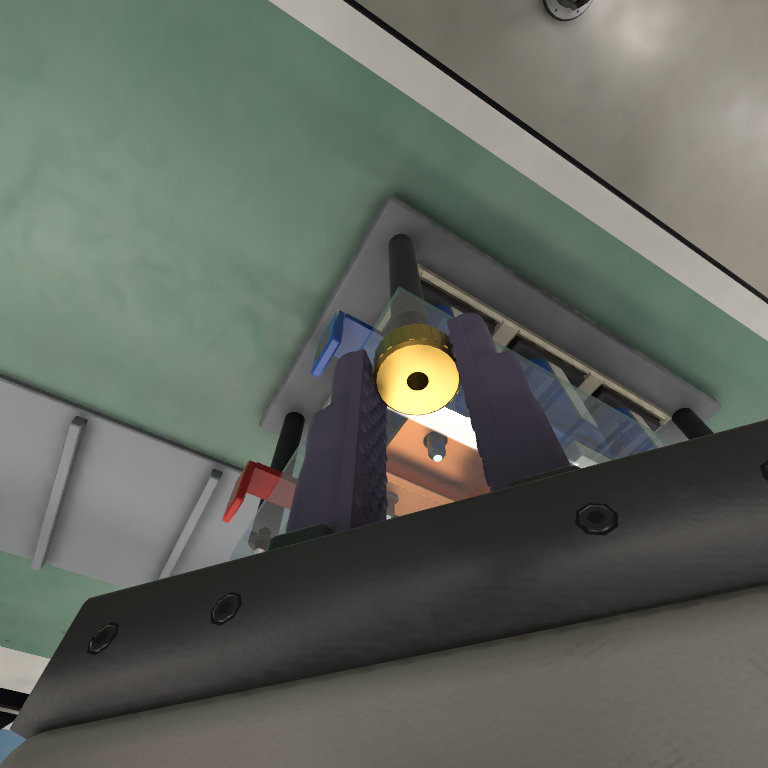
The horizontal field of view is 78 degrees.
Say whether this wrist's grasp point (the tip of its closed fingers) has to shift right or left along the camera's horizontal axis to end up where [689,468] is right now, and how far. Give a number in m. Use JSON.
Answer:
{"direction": "right", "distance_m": 0.027}

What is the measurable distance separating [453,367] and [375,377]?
0.077 ft

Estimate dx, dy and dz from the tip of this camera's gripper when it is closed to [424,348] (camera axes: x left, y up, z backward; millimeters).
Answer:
(-2, 2, 16)

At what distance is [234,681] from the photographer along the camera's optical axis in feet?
0.183

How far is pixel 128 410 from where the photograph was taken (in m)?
0.337

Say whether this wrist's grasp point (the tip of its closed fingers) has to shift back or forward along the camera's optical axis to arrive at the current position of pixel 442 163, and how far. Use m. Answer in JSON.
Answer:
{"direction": "forward", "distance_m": 0.100}

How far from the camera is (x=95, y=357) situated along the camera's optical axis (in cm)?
31.4

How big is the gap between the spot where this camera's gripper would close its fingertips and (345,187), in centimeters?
14.9

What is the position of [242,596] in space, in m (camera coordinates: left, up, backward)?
(0.020, -0.030, -0.066)

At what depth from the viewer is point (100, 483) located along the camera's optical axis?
367mm

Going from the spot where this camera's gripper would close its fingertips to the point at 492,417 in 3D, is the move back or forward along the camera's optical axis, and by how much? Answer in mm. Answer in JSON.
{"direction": "back", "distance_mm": 55}

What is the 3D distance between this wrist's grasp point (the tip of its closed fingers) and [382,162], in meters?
0.149

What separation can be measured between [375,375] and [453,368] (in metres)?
0.023

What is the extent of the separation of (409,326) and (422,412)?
0.090ft

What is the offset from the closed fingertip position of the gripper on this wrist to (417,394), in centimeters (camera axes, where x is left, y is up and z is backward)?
(0.0, -1.1, 0.7)

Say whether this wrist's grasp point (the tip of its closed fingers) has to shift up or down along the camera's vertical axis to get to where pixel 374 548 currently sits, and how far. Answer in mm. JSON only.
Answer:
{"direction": "down", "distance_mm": 30}

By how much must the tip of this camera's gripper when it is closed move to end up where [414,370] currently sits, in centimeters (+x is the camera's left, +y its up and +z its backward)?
(0.1, -0.4, 1.2)

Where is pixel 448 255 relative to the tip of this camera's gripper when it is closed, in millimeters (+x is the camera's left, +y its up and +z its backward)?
(-27, 65, -114)

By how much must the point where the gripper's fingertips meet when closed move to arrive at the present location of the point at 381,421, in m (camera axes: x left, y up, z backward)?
(0.011, -0.019, 0.014)

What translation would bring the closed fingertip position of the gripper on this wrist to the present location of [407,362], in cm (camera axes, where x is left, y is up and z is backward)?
(0.3, -0.2, 1.3)
